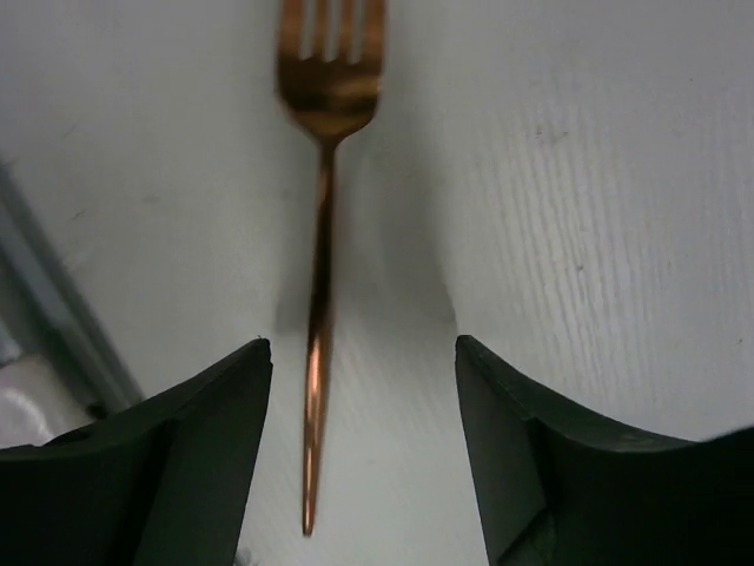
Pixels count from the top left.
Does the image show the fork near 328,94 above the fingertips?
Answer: yes
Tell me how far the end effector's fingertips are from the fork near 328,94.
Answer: 3.0in
